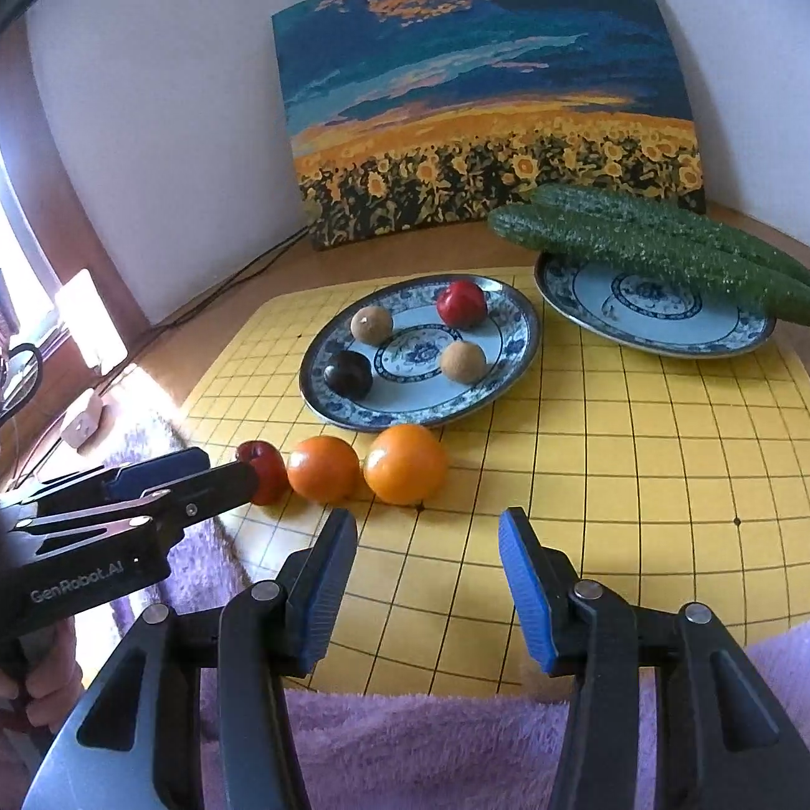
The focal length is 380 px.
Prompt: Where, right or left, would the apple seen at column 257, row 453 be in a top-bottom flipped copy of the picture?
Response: Left

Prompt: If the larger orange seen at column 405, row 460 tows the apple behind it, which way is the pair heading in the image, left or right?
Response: Right

